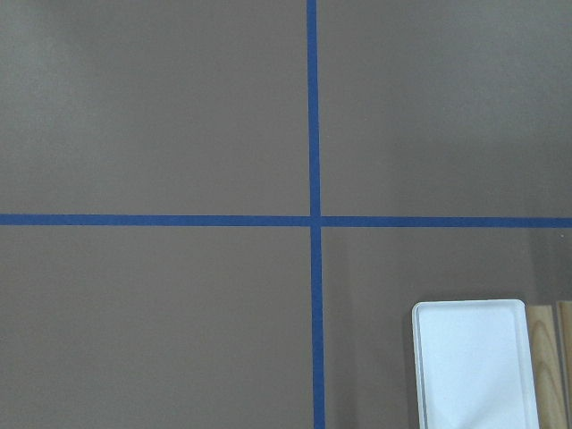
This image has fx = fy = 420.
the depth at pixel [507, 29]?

17in.

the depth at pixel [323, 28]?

17in.

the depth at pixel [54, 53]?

16in.

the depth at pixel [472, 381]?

15in.

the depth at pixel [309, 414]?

14in.

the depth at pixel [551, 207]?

16in.

